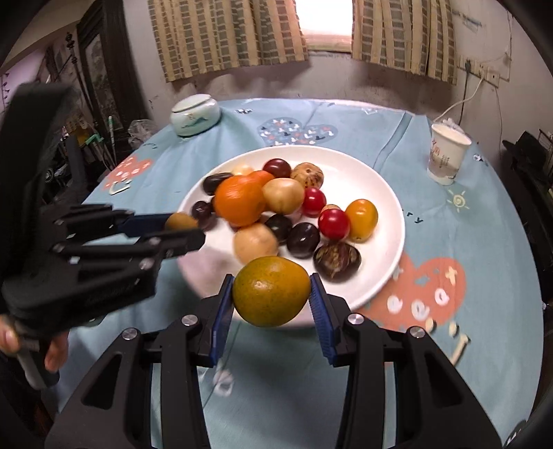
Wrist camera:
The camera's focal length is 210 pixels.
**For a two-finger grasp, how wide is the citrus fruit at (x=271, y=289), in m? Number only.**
0.037

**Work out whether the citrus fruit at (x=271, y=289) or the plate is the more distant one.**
plate

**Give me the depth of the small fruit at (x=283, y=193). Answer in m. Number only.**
0.212

